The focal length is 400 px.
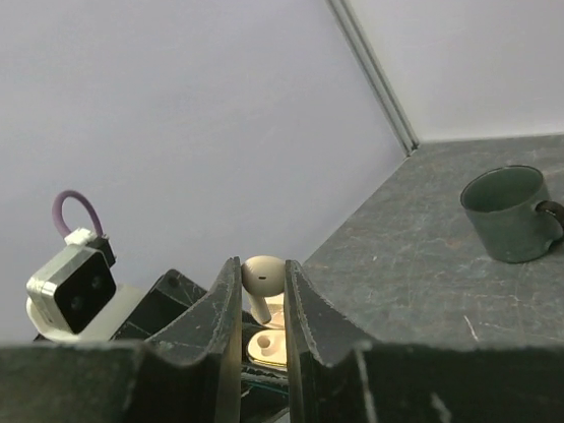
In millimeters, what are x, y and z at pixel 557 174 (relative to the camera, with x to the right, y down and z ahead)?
(392, -53, 571)

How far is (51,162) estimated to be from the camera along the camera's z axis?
0.62 metres

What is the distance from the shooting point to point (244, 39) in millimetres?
745

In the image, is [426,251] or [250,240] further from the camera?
[250,240]

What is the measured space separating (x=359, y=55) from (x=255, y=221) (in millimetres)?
422

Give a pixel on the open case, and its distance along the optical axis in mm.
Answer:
[269, 348], 224 mm

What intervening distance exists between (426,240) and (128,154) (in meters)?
0.51

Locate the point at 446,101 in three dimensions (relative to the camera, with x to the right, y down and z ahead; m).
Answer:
(0.329, -0.221, 0.801)

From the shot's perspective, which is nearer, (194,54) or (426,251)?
(426,251)

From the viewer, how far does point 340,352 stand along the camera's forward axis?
69 mm

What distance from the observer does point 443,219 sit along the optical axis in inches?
24.93

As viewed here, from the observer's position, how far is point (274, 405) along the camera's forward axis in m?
0.22

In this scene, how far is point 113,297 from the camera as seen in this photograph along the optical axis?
0.27 metres

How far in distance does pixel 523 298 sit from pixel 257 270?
416 mm

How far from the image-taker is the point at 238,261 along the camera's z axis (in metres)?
0.14

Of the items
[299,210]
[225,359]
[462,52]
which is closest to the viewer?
[225,359]

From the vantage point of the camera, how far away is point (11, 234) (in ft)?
1.98

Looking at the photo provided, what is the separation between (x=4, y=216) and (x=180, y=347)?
2.179 feet

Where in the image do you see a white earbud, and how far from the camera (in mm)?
(261, 278), 145 mm
